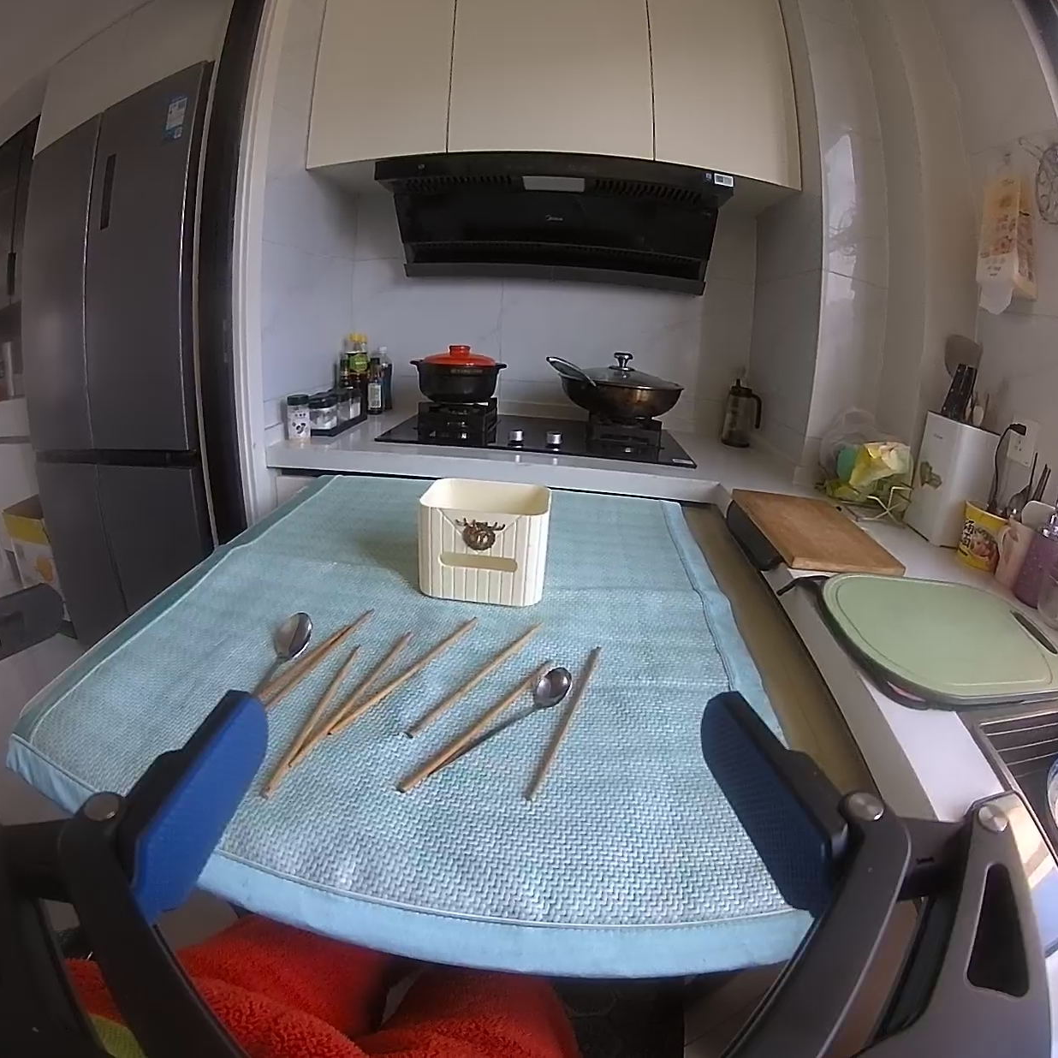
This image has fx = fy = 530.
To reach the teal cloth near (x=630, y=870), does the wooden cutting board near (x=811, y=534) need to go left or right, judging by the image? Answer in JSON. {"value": "left"}
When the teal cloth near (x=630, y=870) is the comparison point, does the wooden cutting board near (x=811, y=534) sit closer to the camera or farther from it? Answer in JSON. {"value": "farther"}
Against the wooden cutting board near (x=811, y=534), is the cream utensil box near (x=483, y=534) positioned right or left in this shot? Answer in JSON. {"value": "left"}
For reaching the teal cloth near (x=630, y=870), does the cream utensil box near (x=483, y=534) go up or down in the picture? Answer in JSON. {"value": "down"}
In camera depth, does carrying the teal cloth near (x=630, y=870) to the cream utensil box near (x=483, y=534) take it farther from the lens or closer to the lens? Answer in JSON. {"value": "farther"}
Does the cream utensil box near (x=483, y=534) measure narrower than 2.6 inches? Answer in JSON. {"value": false}
